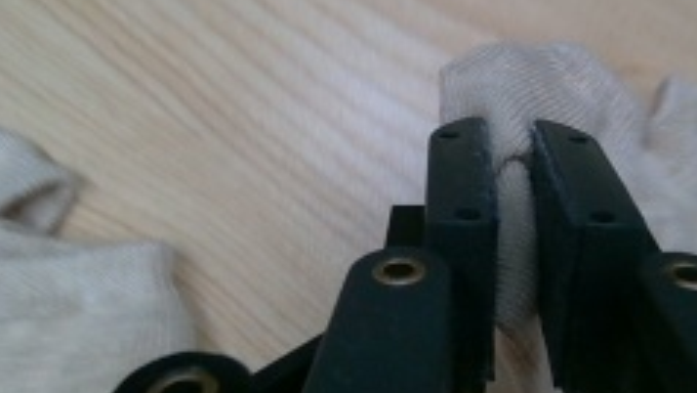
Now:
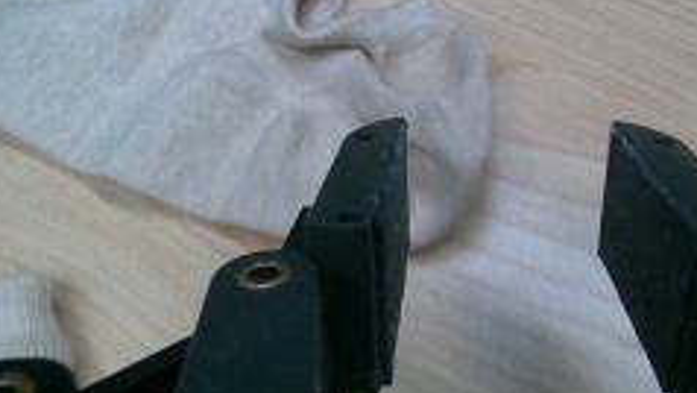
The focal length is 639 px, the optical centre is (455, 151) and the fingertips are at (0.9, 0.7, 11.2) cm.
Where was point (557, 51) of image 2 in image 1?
[680, 59]
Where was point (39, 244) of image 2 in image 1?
[148, 206]
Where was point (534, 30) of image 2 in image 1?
[656, 34]
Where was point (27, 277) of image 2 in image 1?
[150, 245]
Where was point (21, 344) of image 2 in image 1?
[149, 315]
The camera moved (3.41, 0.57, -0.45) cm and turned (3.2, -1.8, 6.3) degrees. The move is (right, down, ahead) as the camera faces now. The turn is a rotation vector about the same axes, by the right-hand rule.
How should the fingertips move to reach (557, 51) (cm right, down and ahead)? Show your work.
Match in image 1: (680, 59)
Lens distortion: small
Corrected for the turn = (680, 59) rotated by (-3.2, 1.8, -6.3) degrees = (691, 69)
Parallax in x = 691 - 557 = 134 px
Pixels from centre = 691 - 455 = 236 px
Depth = (focal length · move right - pixels from centre · move ahead) / parallax = (639 · 3.41 - 236 · (-0.45)) / 134 = (2178.99 - (-106.2)) / 134 = 2285.19 / 134 = 17.1 cm
Right of the camera = (x - centre x) · depth / focal length = (557 - 455) · 17.1 / 639 = 2.7 cm
Down from the camera = (y - centre y) · depth / focal length = (51 - 151) · 17.1 / 639 = -2.7 cm
From the fingertips = (right, down, depth) - fingertips = (2.7, -2.7, 17.1) - (0.9, 0.7, 11.2) = (1.8, -3.4, 5.9) cm
Between the fingers? no
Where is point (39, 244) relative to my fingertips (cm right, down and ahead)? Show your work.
Match in image 1: (148, 206)
Lens distortion: small
Corrected for the turn = (148, 206) rotated by (-3.2, 1.8, -6.3) degrees = (180, 273)
Parallax in x = 180 - 39 = 141 px
Pixels from centre = 180 - 455 = -275 px
Depth = (focal length · move right - pixels from centre · move ahead) / parallax = (639 · 3.41 - (-275) · (-0.45)) / 141 = (2178.99 - 123.75) / 141 = 2055.24 / 141 = 14.6 cm
Right of the camera = (x - centre x) · depth / focal length = (39 - 455) · 14.6 / 639 = -9.5 cm
Down from the camera = (y - centre y) · depth / focal length = (244 - 151) · 14.6 / 639 = 2.1 cm
From the fingertips = (right, down, depth) - fingertips = (-9.5, 2.1, 14.6) - (0.9, 0.7, 11.2) = (-10.4, 1.4, 3.4) cm
Between the fingers? no
